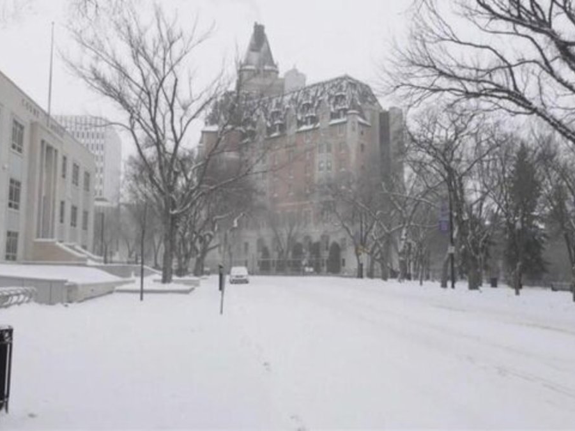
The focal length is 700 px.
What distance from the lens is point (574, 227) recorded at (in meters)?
50.0

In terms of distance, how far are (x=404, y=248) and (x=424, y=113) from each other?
769 inches

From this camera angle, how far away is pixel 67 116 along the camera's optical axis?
78818 mm

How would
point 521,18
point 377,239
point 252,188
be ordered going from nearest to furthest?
point 521,18
point 252,188
point 377,239

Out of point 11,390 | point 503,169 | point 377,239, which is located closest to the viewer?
point 11,390

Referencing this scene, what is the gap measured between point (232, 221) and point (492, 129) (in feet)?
115

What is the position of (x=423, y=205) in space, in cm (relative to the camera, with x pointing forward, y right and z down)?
(6731, 1322, -93)

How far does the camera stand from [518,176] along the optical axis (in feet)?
140

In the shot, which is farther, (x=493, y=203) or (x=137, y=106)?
(x=493, y=203)

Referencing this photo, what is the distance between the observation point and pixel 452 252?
3713 centimetres

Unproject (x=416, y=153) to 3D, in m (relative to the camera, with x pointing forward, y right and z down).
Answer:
(48.26, 8.95, -4.31)

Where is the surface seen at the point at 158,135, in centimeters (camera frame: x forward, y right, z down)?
(3676, -679, -421)

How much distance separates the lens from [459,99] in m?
25.6

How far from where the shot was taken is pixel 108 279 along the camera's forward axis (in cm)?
3331

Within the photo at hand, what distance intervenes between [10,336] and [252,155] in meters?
39.2

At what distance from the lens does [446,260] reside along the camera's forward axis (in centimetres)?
4652

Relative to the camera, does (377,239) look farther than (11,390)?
Yes

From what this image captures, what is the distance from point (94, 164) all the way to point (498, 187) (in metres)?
37.4

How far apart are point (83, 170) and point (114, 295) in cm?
3391

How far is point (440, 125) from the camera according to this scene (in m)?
41.1

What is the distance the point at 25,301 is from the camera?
74.7ft

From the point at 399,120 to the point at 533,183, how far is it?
14321mm

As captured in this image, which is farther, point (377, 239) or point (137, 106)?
point (377, 239)
